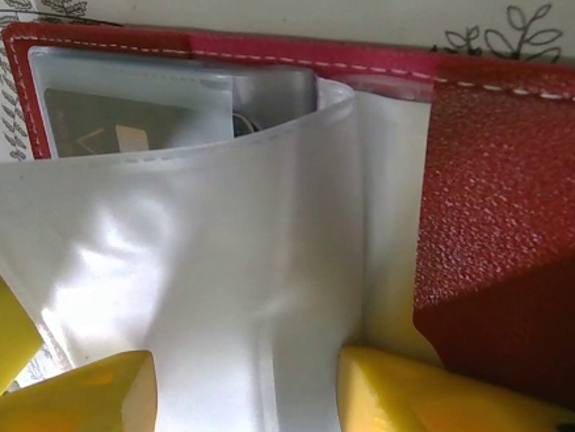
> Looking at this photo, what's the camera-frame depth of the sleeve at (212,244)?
8.3 centimetres.
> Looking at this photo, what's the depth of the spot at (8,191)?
7.9 centimetres.
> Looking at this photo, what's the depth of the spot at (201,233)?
8.2 centimetres.
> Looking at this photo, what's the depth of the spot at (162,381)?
10.4 centimetres.
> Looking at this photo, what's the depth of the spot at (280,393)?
9.8 centimetres.
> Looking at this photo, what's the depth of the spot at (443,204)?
7.3 centimetres.
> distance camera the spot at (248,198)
7.7 centimetres.
